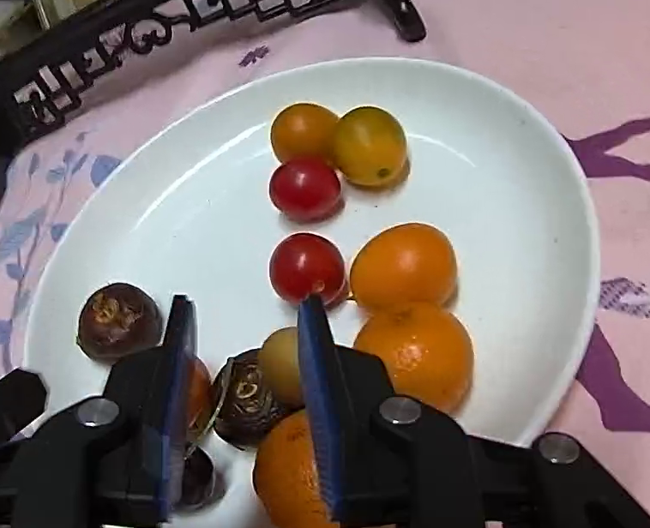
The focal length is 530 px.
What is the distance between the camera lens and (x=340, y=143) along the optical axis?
9.46 inches

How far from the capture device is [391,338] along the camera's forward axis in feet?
0.54

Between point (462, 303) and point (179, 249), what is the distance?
0.15 m

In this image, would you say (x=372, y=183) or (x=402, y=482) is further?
(x=372, y=183)

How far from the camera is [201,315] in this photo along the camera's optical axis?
9.64 inches

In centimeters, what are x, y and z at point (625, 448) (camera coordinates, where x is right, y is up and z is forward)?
(10.5, -6.7, 15.4)

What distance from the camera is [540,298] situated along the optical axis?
0.18 meters

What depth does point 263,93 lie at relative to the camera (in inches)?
11.53

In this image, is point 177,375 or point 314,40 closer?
point 177,375

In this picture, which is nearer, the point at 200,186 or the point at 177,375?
the point at 177,375

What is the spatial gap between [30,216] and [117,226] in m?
0.13

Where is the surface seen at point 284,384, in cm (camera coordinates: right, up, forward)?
(-1.3, -4.1, 17.4)

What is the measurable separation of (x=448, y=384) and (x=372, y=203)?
11.4 cm

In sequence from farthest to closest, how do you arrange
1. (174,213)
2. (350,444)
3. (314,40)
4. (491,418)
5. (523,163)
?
(314,40)
(174,213)
(523,163)
(491,418)
(350,444)

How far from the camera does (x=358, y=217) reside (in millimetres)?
249

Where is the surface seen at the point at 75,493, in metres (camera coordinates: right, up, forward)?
(-0.031, -0.032, 0.060)

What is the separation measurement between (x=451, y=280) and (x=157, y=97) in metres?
0.31

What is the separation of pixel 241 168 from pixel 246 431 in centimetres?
16.2

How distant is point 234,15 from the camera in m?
0.37

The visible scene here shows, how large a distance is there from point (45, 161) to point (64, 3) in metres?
1.06

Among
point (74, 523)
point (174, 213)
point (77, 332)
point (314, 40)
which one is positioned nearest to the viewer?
point (74, 523)

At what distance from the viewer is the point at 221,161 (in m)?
0.29

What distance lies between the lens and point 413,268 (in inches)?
7.19
